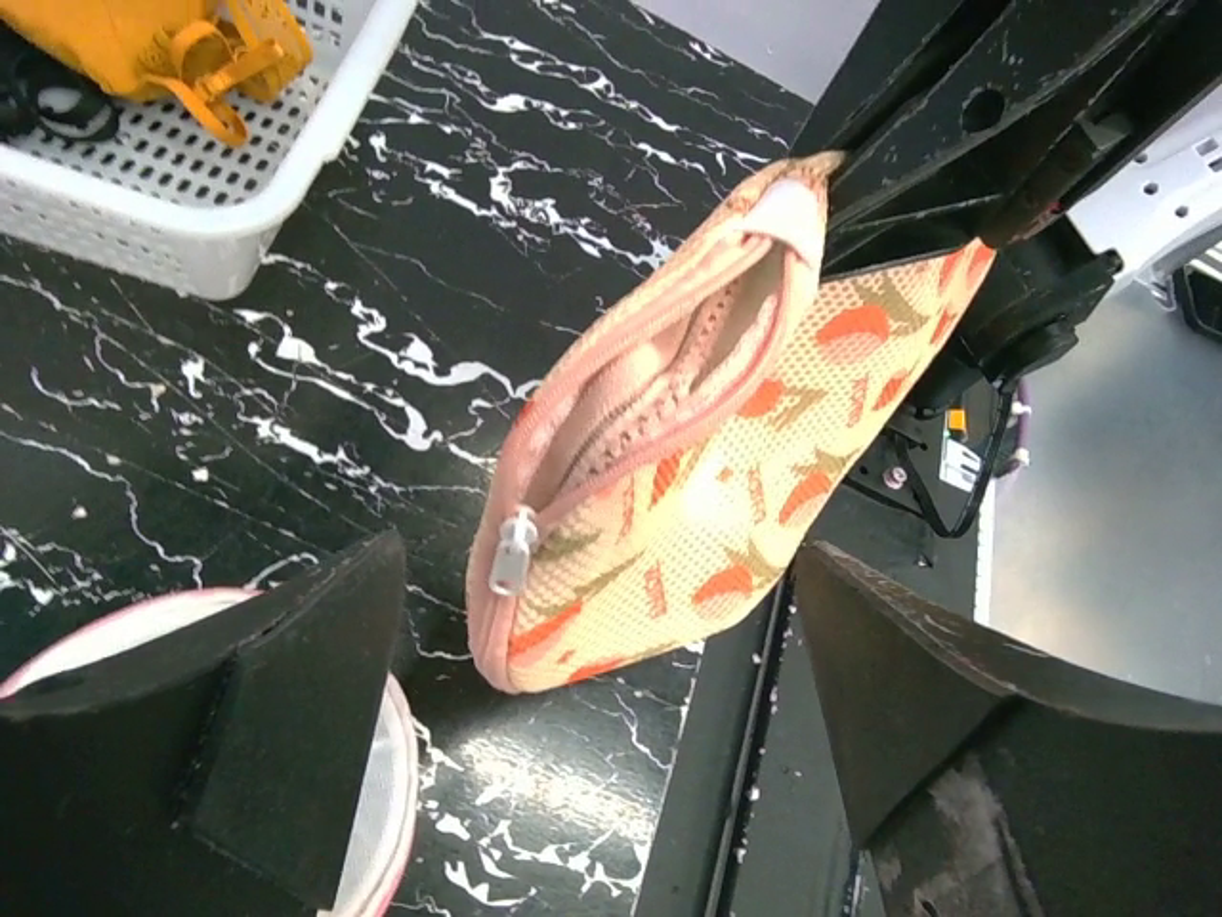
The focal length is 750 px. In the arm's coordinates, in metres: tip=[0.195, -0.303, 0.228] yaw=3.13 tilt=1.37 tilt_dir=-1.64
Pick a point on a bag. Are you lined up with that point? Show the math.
Bag: pixel (701, 415)
Going straight down, the gripper lands at: (555, 616)
Offset right in the picture ≈ 0.013 m
Offset up in the picture ≈ 0.024 m
Picture right, in the arm's axes = (cos(yaw), sin(yaw)) = (cos(3.13), sin(3.13)) = (-1.000, 0.012)
Picture up, in the arm's axes = (-sin(yaw), cos(yaw)) = (-0.012, -1.000)
Move = offset right * picture right + offset up * picture up = 0.013 * (-1.000, 0.012) + 0.024 * (-0.012, -1.000) = (-0.013, -0.024) m
New position = tip + move = (0.195, -0.303) + (-0.013, -0.024) = (0.182, -0.327) m
Distance to move = sqrt((-0.013)^2 + (-0.024)^2) = 0.027 m
Lined up (within 0.02 m)? 0.027 >= 0.02, so no
